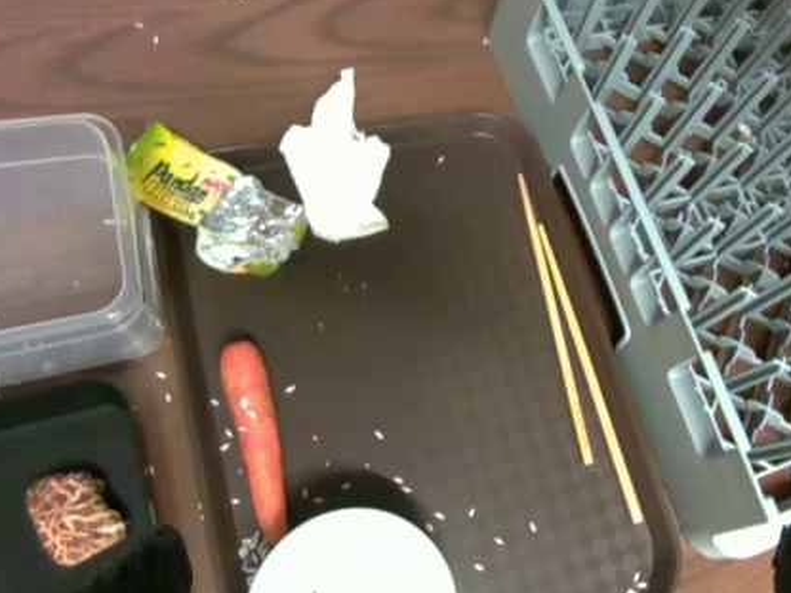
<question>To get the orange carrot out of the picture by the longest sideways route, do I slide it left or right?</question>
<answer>right</answer>
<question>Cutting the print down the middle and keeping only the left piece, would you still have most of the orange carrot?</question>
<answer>yes</answer>
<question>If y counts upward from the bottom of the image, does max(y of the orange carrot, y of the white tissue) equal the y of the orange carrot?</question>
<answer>no</answer>
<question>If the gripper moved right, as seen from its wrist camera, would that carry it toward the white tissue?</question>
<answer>no</answer>
